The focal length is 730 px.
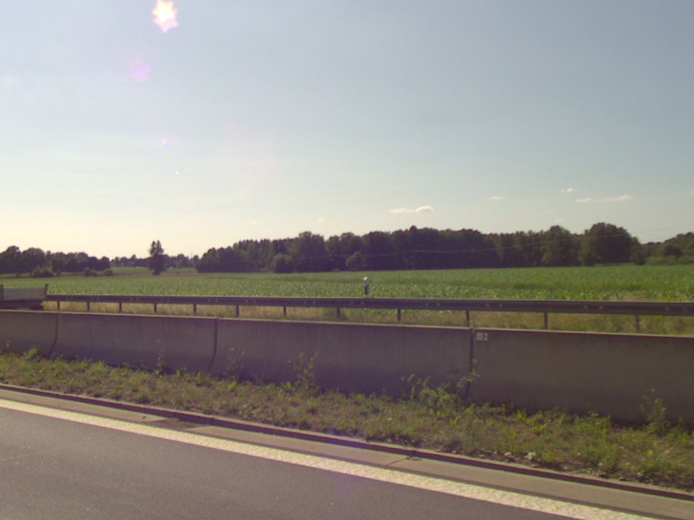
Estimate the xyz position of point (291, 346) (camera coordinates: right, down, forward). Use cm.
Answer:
(-70, 102, 903)

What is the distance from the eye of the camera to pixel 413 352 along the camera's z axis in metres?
8.16

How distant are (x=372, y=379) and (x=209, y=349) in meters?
2.47

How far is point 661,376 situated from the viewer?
23.0 feet

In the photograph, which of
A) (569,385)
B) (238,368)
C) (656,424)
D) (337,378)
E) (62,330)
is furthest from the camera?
(62,330)

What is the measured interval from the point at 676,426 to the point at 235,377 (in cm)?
474

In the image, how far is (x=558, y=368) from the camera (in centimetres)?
740

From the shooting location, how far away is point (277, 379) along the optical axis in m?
8.87

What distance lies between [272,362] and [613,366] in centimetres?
382

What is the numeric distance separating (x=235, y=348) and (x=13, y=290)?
16801 millimetres

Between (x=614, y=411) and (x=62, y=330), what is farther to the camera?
(x=62, y=330)

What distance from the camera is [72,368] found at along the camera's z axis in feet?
34.0

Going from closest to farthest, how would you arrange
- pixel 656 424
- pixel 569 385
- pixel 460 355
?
pixel 656 424, pixel 569 385, pixel 460 355

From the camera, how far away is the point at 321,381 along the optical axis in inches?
338

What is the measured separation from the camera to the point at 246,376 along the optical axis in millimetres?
9110

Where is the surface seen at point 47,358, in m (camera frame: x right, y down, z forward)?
(-4.83, 1.55, 11.24)

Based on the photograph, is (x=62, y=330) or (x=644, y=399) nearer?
(x=644, y=399)

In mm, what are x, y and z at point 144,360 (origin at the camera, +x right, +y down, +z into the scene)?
(-2877, 1389, 10155)

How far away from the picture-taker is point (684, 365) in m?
6.94

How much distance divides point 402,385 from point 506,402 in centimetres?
114

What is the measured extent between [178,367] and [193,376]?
0.42 m

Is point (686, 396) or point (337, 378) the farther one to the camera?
point (337, 378)

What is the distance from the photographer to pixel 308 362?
8880 mm
